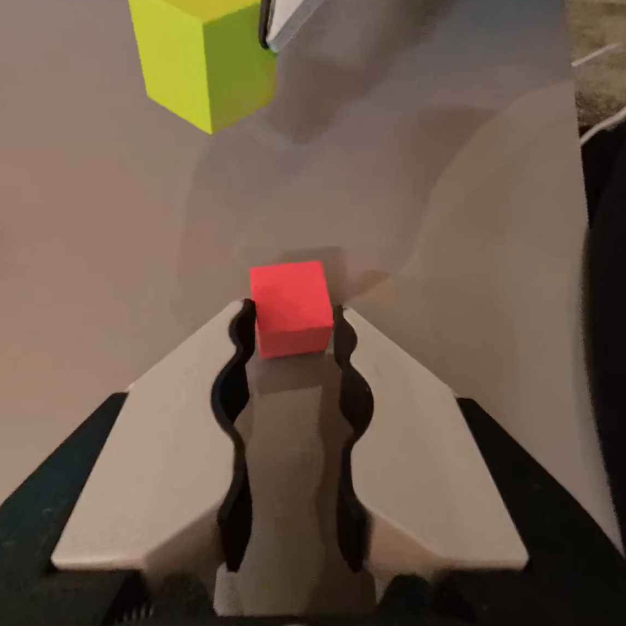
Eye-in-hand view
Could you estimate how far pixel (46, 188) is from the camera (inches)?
Approximately 7.3 inches.

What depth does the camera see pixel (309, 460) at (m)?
It's roughly 0.153 metres from the lens.

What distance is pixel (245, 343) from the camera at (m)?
Its depth is about 0.111 metres.

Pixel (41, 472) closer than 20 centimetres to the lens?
Yep.

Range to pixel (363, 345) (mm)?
Maybe 112 millimetres.

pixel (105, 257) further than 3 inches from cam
Yep.

